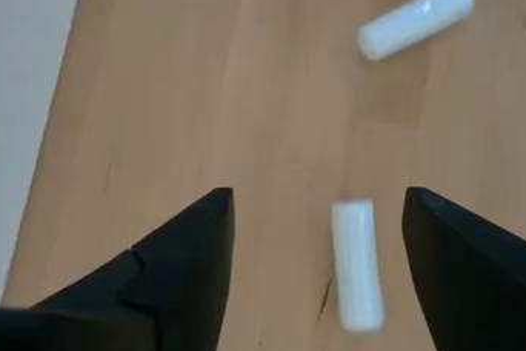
Side to side, the width of the white cap at (354, 240) is about 3 centimetres.
The white cap at (354, 240) sits 32 centimetres from the camera.
Physically, the white cap at (354, 240) is about 8 centimetres in length.
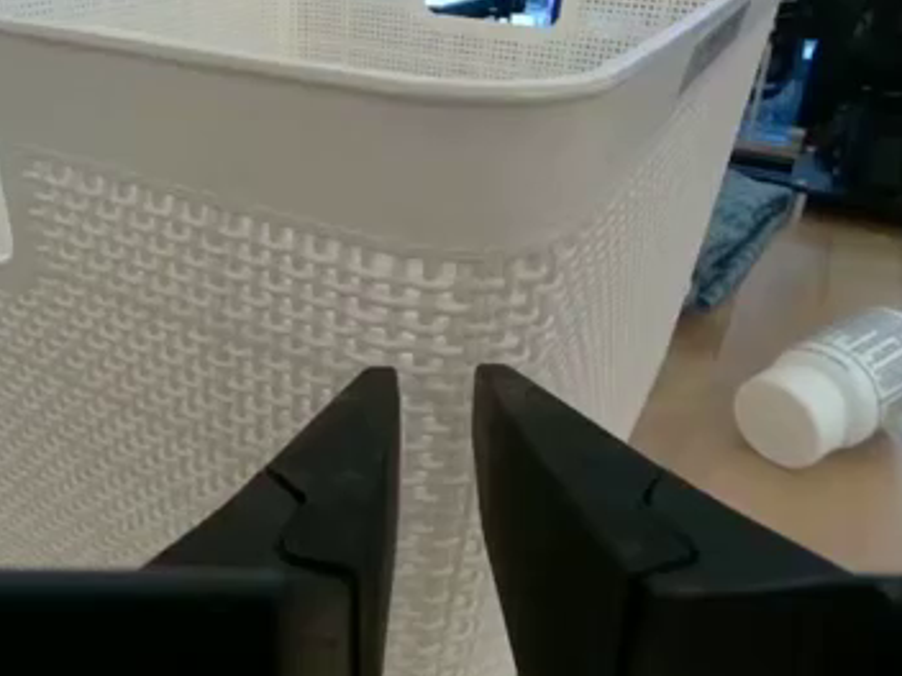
The white pill bottle at (857, 372) sits 37 centimetres from the camera.
